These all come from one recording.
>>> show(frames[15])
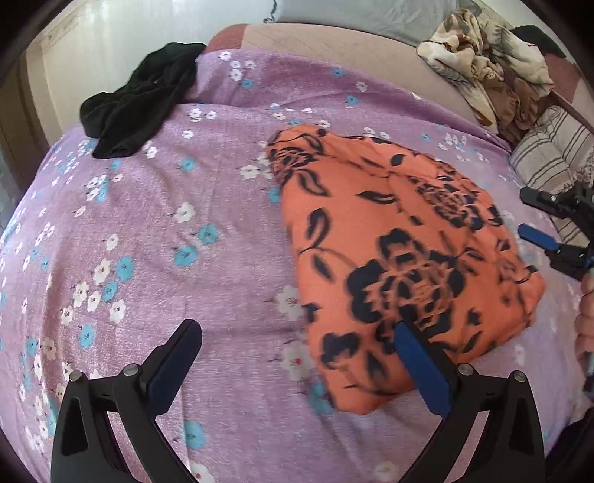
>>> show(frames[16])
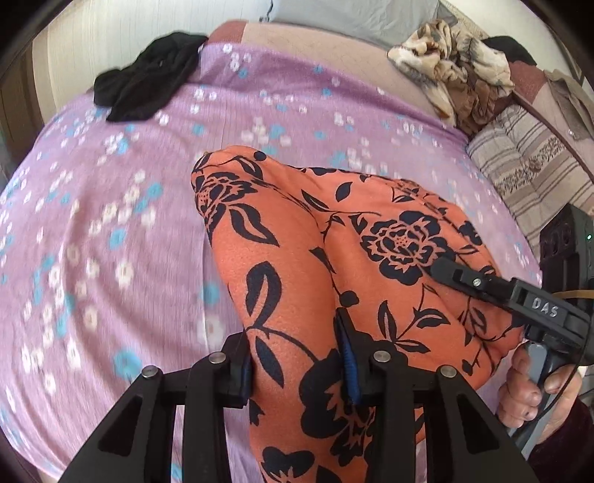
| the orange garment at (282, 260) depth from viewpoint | 0.103 m |
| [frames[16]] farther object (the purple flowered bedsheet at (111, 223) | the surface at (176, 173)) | the surface at (176, 173) |
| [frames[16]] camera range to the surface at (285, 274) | 0.099 m |
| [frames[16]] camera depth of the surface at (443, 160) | 0.443 m |
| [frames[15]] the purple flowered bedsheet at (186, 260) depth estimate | 0.177 m |
